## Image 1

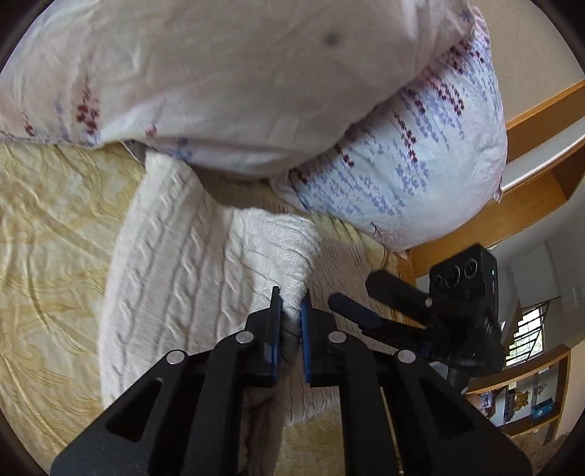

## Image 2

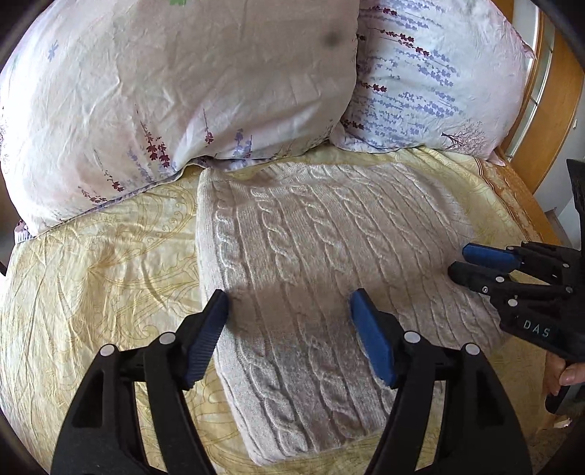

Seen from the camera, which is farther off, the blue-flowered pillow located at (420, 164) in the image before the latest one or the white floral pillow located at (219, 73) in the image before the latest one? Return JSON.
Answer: {"result": "blue-flowered pillow"}
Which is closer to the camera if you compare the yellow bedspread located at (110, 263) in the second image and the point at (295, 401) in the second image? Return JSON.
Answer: {"result": "point at (295, 401) in the second image"}
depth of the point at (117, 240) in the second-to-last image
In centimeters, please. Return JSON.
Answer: {"result_cm": 12.3}
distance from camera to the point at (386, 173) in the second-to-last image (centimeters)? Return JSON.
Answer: {"result_cm": 26.6}
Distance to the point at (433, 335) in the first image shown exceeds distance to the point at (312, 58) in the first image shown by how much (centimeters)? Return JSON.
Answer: {"result_cm": 2.7}
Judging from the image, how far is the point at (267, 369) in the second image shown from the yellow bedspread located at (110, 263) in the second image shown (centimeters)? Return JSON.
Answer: {"result_cm": 18.2}
